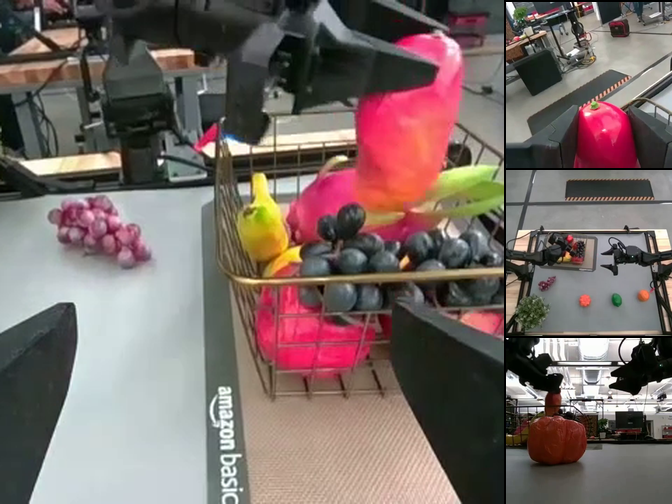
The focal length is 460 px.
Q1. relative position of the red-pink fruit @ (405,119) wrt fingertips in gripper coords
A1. Approximately 112 mm right, 32 mm up and 183 mm forward.

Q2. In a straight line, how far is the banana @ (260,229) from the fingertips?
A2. Around 249 mm to the banana @ (260,229).

